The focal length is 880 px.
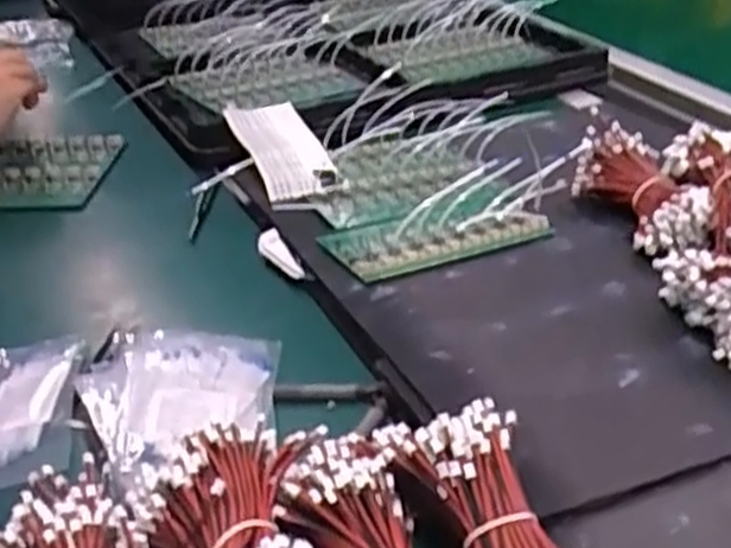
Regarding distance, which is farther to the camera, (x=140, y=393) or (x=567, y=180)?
(x=567, y=180)

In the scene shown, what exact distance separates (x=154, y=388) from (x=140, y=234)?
0.24 m

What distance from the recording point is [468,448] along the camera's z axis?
461mm

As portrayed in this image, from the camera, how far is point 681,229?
0.70 meters

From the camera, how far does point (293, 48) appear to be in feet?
3.54

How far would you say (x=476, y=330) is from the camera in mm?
630

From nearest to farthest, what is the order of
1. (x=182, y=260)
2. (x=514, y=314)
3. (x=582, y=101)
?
(x=514, y=314)
(x=182, y=260)
(x=582, y=101)

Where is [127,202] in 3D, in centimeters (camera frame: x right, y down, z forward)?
(-21.6, -6.5, 80.2)

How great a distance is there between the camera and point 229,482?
44.8cm

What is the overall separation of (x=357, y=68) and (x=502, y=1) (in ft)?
0.82

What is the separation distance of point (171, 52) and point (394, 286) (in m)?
0.58

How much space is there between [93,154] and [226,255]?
243mm

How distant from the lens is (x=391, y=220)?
747mm

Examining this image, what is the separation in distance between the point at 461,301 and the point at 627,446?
6.95 inches

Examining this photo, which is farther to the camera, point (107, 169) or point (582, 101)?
point (582, 101)

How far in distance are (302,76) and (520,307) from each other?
1.657ft

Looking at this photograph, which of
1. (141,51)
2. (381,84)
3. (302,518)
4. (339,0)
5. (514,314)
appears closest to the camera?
(302,518)

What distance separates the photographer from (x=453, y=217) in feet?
2.42

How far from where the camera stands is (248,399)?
0.58m

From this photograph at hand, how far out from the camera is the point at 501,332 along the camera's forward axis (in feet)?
2.06

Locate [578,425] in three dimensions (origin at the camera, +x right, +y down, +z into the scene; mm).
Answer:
(133, 94, 546)

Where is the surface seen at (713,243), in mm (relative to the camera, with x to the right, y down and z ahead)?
(272, -24, 684)
